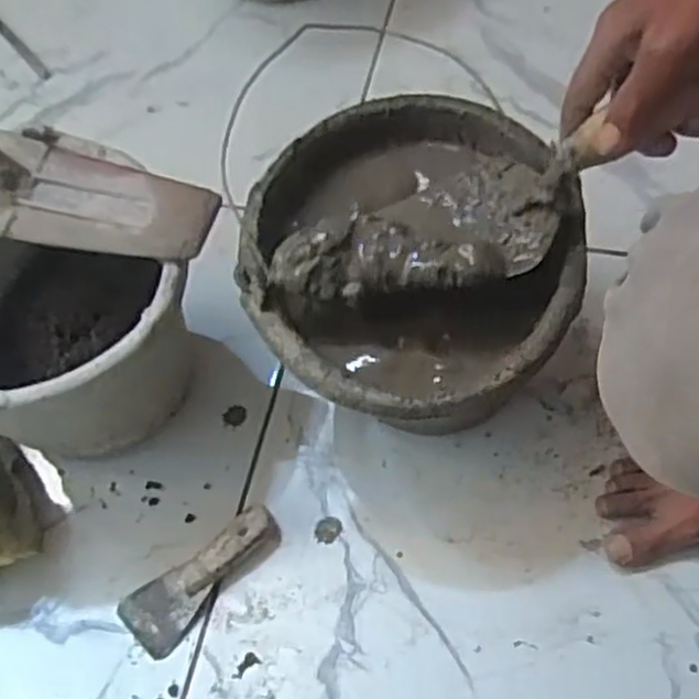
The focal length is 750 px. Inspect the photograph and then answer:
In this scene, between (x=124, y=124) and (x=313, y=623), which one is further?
(x=124, y=124)

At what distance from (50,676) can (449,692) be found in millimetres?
300

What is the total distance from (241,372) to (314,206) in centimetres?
15.6

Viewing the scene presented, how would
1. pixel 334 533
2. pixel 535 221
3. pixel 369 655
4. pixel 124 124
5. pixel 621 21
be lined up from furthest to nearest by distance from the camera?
pixel 124 124 → pixel 334 533 → pixel 369 655 → pixel 535 221 → pixel 621 21

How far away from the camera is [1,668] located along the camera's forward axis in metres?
0.580

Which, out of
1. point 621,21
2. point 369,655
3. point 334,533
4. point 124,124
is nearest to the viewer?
point 621,21

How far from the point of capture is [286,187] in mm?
601

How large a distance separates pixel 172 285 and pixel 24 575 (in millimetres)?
270

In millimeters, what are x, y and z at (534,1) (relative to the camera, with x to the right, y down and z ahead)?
(201, -355, 843)

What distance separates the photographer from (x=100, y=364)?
50.4 cm

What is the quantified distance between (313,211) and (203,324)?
179 mm

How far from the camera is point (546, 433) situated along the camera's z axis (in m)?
0.589

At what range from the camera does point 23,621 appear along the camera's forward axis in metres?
0.593

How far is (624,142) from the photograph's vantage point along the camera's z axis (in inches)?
17.16

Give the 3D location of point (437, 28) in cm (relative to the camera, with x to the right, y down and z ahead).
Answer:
(9.7, -31.7, 82.8)

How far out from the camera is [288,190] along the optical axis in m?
0.602

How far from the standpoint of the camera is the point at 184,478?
2.080 ft

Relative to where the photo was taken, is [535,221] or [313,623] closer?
[535,221]

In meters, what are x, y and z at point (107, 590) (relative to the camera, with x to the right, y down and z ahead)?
(-0.184, 0.189, 0.590)

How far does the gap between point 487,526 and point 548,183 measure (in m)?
0.251

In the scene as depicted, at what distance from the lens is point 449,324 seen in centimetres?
51.8

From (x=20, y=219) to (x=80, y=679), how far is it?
12.89 inches
